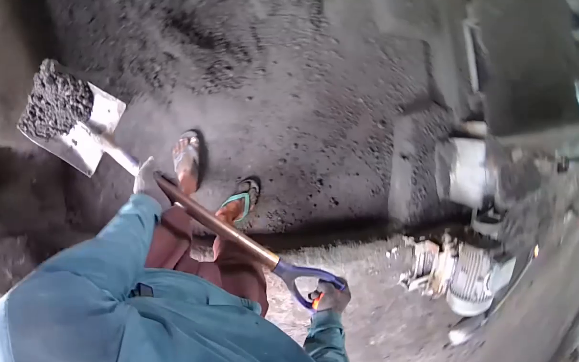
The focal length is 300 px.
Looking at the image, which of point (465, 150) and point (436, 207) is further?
point (436, 207)

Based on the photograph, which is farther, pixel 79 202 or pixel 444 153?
pixel 444 153

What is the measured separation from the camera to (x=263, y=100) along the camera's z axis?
1.178 m

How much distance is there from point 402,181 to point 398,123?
0.847 ft

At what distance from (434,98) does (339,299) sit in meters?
1.069

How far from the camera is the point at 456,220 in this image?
1.324 metres

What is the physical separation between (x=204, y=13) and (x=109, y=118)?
0.630 m

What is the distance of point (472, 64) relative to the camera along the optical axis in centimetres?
106.5

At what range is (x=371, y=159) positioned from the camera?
51.46 inches

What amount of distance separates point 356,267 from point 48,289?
116.5 centimetres

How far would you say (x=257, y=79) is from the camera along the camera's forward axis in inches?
45.96

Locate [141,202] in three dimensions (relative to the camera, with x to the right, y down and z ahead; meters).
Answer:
(-0.290, 0.049, 0.533)

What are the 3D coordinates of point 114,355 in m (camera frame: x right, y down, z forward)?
(-0.104, 0.119, 0.141)

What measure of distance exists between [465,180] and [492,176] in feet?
0.731

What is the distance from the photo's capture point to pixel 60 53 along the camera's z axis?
0.794m

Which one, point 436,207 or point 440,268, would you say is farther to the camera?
point 436,207

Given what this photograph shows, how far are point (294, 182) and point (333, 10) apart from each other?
776mm

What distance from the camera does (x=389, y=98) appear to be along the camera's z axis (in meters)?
1.273

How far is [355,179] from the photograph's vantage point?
1.298 metres

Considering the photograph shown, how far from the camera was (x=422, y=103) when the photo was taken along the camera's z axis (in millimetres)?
1240

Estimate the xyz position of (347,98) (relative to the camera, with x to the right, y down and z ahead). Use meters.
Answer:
(0.264, -0.351, 1.248)
